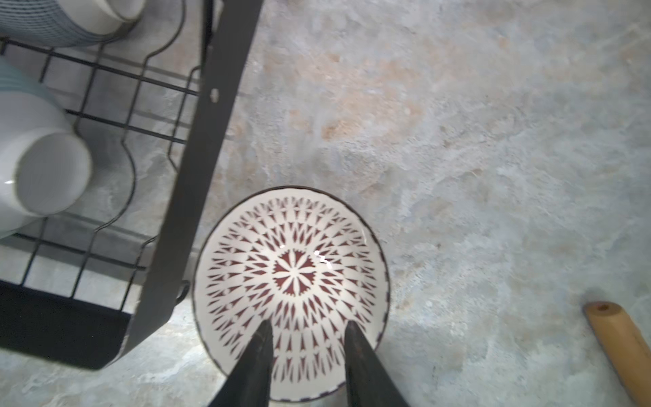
Input: Which of these is closer to the viewer: the tabletop @ x=457, y=140 or the bowl @ x=292, y=282? Tell me briefly.
Output: Closer: the bowl
Input: Which of these is closer to the viewer: point x=431, y=376 or the rack @ x=197, y=176? Tell me briefly.
Output: Closer: the rack @ x=197, y=176
Input: Which of these is closer to the viewer: point x=536, y=25 or point x=367, y=302? Tell me briefly.
Output: Closer: point x=367, y=302
Input: Which of these is closer to the viewer: point x=281, y=155 or point x=117, y=350? Tell me briefly.
Output: Closer: point x=117, y=350
Input: In the actual world, the rack @ x=197, y=176 is how far from the tabletop @ x=457, y=140? Roughly is fine. Tell me briefly.
Output: It's about 9 inches.
Input: How far from the camera would you say point x=50, y=278 is? Roughly is fine. Tell me briefly.
Output: Depth: 7 inches.
